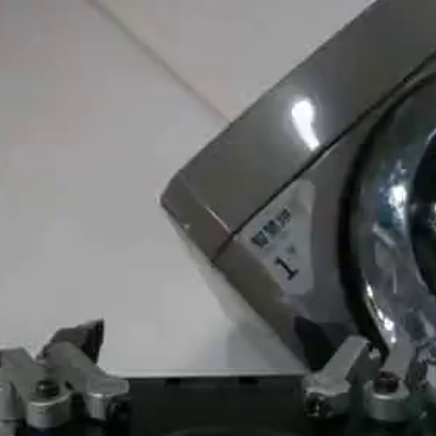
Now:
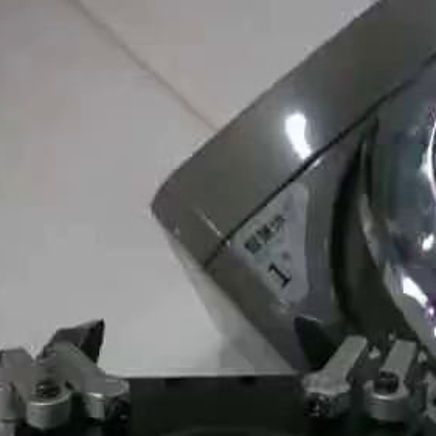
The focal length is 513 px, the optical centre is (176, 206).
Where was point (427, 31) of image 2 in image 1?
[433, 25]
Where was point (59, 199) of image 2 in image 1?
[69, 188]
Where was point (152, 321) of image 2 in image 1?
[161, 309]
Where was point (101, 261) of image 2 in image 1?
[111, 249]
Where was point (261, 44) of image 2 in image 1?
[268, 31]
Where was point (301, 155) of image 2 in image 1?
[307, 152]
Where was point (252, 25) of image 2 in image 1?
[258, 12]
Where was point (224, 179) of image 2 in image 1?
[231, 174]
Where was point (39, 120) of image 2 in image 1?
[47, 109]
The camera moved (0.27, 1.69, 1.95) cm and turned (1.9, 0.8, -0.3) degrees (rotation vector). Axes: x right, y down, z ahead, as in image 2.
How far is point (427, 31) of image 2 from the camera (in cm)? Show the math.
Same point in image 1: (433, 25)
Lens distortion: small
With the camera's turn undone = (433, 25) rotated by (-1.9, -0.8, 0.3) degrees = (422, 46)
Disparity in y = 46 − 31 = 15 px
Pixels from centre = 46 − 206 = -160 px
Depth = (focal length × move down − pixels from centre × move ahead) / disparity = (513 × 1.69 − (-160) × 1.95) / 15 = (866.97 − (-312)) / 15 = 1178.97 / 15 = 78.6 cm
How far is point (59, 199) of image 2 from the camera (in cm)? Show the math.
Same point in image 1: (69, 188)
Lens distortion: small
With the camera's turn undone = (69, 188) rotated by (-1.9, -0.8, 0.3) degrees = (62, 204)
Disparity in y = 204 − 199 = 5 px, too small to triangulate
Depth ≈ 162.3 cm
